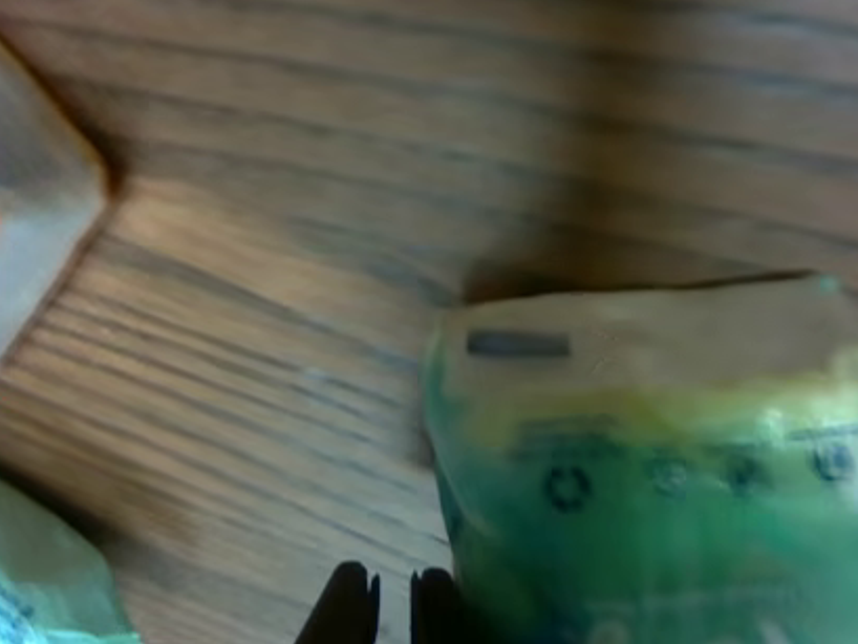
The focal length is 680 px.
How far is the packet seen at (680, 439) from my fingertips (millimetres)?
46 millimetres
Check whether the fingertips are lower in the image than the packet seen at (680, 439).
yes
